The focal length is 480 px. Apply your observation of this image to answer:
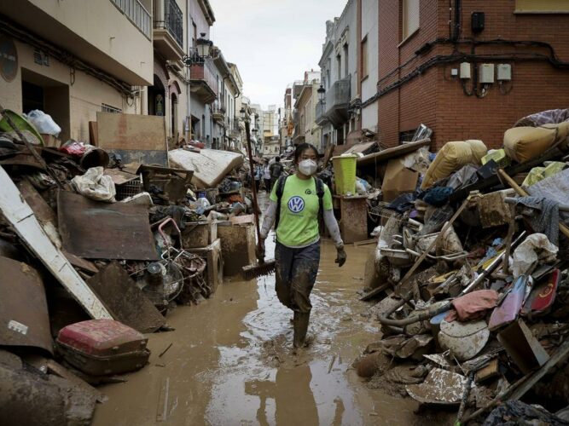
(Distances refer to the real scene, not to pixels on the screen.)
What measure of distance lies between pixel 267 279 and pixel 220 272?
32.8 inches

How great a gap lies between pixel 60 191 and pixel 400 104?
984cm

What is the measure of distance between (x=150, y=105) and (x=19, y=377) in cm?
1472

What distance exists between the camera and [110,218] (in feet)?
18.2

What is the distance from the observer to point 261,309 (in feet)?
19.7

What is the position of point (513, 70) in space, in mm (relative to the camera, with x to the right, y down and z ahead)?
(4979, -3099, 10389)

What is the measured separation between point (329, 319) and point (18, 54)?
6.17 m

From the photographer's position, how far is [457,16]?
33.0 ft

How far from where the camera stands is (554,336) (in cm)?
325

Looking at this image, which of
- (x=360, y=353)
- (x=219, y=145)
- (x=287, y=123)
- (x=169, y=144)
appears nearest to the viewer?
(x=360, y=353)

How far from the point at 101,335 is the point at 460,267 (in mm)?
3749

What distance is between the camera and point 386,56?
14.2 meters

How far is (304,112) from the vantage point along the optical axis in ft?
149

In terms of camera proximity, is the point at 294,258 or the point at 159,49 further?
the point at 159,49

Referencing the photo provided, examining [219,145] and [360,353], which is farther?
[219,145]

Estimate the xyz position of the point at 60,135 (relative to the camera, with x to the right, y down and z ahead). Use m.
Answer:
(-4.25, -1.48, 9.19)

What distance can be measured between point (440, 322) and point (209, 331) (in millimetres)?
2449

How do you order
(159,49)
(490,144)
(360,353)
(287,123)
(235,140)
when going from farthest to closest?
(287,123)
(235,140)
(159,49)
(490,144)
(360,353)

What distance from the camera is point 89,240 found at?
513 centimetres

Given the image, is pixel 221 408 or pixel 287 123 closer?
pixel 221 408

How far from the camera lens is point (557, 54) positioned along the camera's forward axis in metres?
10.5

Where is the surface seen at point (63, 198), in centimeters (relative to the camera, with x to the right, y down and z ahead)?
(-242, -16, 529)

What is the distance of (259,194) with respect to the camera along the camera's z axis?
2408cm
